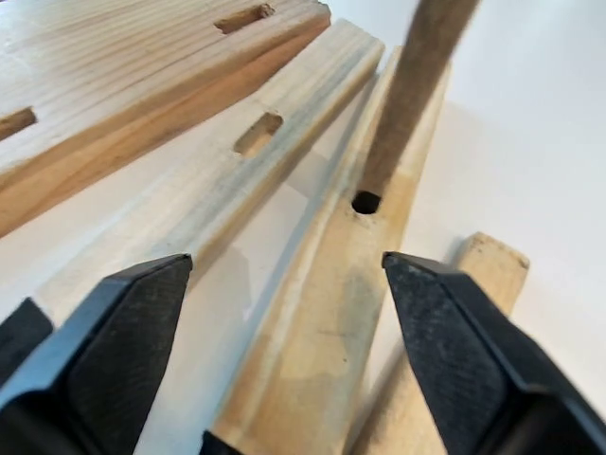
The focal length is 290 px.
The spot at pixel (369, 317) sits 10.1 cm from the camera.
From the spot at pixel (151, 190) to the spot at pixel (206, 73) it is 7.2 cm.
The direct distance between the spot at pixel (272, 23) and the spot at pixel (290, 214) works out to 12.1 cm.
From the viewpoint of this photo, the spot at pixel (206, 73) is 14.7 cm away.
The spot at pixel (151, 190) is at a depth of 11.8 cm.
